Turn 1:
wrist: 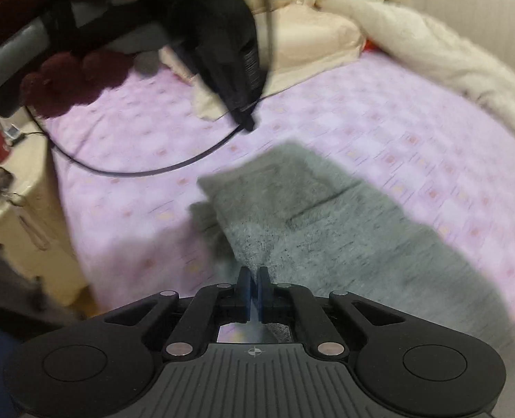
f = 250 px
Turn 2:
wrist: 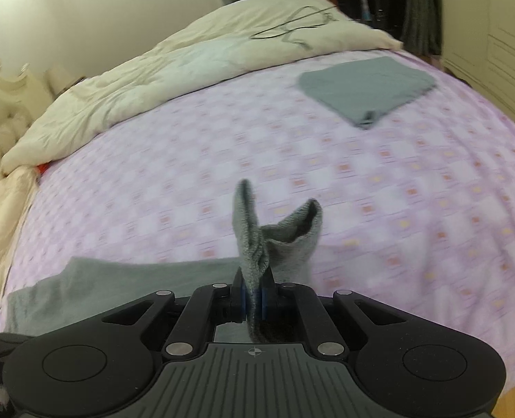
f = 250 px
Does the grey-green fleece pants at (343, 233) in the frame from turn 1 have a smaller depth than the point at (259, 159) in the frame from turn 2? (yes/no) yes
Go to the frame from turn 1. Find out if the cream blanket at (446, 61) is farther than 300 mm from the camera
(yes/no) yes
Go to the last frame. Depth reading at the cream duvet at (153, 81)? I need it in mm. 868 mm
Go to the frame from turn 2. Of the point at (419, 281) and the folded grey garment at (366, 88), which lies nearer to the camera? the point at (419, 281)
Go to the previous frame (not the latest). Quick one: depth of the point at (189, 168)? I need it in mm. 321 mm
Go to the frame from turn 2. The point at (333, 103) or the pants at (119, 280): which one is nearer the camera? the pants at (119, 280)
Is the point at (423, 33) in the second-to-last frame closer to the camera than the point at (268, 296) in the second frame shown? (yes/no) no
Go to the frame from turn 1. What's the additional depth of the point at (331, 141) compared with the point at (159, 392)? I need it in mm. 296 mm
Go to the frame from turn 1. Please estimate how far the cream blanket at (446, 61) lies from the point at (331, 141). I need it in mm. 595 mm
